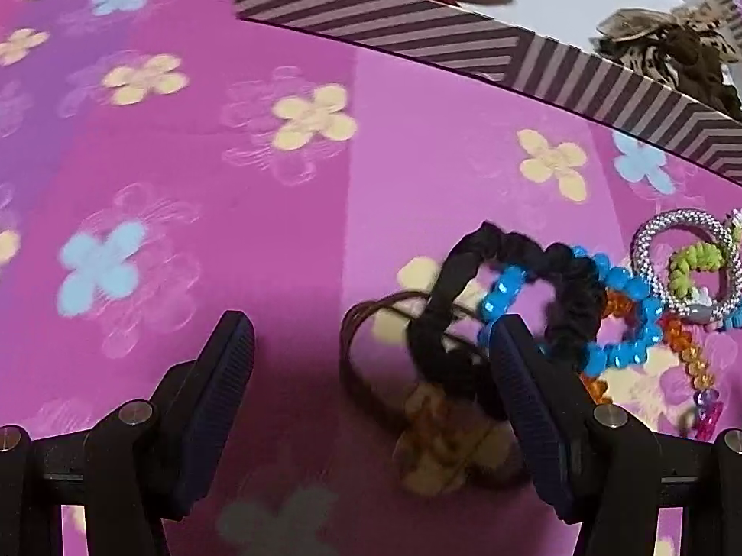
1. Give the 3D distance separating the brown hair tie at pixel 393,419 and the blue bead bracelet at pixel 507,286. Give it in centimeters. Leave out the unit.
5.8
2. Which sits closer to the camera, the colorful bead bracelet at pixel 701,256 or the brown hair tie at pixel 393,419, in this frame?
brown hair tie
